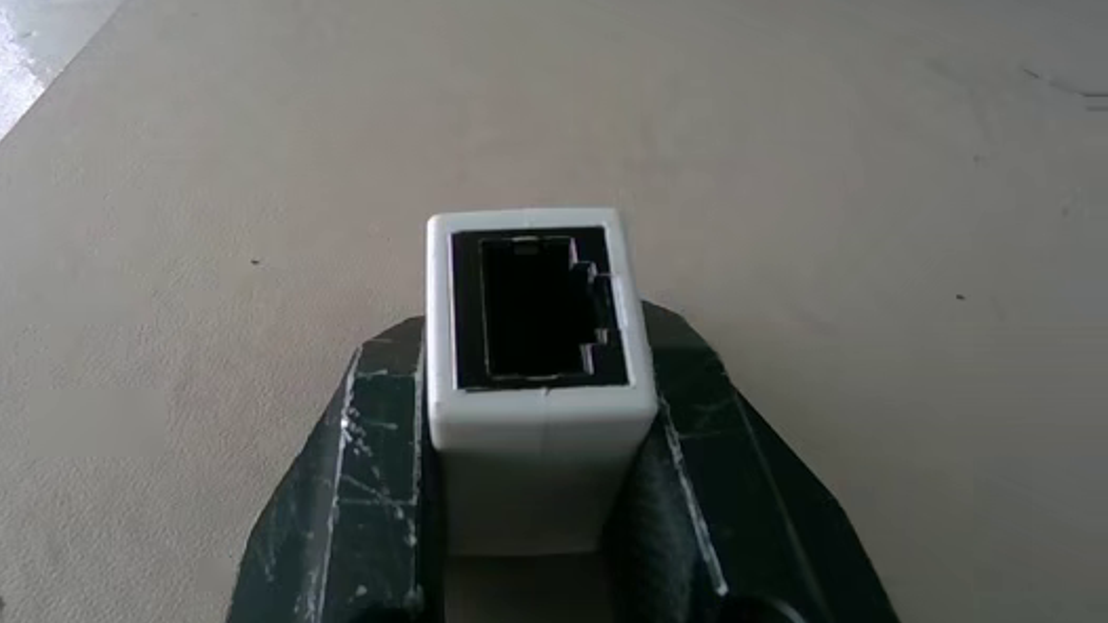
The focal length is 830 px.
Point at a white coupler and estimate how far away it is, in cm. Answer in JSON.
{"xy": [538, 453], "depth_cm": 7.0}
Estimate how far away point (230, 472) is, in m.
0.095
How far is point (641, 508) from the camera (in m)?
0.069
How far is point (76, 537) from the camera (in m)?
0.091
